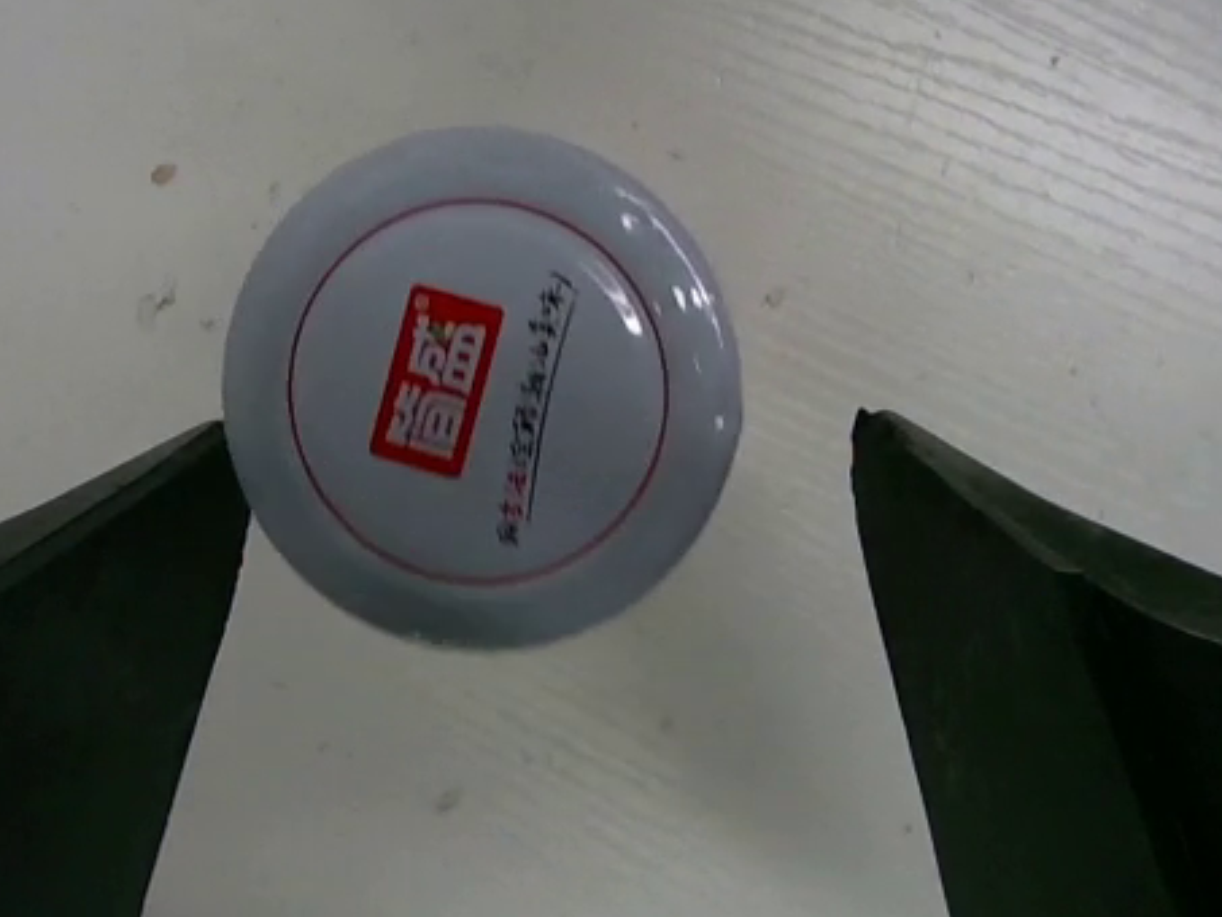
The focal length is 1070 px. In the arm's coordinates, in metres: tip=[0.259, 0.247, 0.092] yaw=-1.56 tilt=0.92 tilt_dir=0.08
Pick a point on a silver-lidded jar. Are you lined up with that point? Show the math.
Silver-lidded jar: pixel (481, 389)
Where the gripper would land, going straight down: (550, 439)
Offset right in the image ≈ -0.004 m
Offset up in the image ≈ 0.008 m
Image right, in the arm's axes = (cos(yaw), sin(yaw)) = (cos(-1.56), sin(-1.56)) = (0.011, -1.000)
Image up, in the arm's axes = (-sin(yaw), cos(yaw)) = (1.000, 0.011)
Move = offset right × image right + offset up × image up = -0.004 × (0.011, -1.000) + 0.008 × (1.000, 0.011) = (0.008, 0.004) m
New position = tip + move = (0.259, 0.247) + (0.008, 0.004) = (0.267, 0.251) m
Length of the move = √(0.008² + 0.004²) = 0.009 m
Lined up (within 0.02 m)? 0.009 < 0.02, so yes
